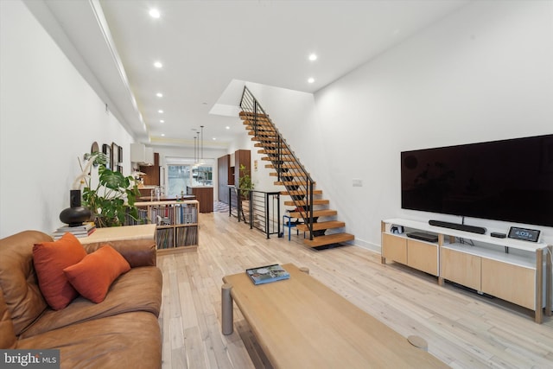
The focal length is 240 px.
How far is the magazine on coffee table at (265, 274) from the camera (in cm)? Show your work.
Opposite edges: (249, 278), (286, 271)
True span ≈ 31.8 cm
Span in pixels = √((286 - 249)² + (278 - 271)²) = 38 px
Distance = focal length · true span / span in pixels = 240 · 31.8 / 38 = 200.8 cm
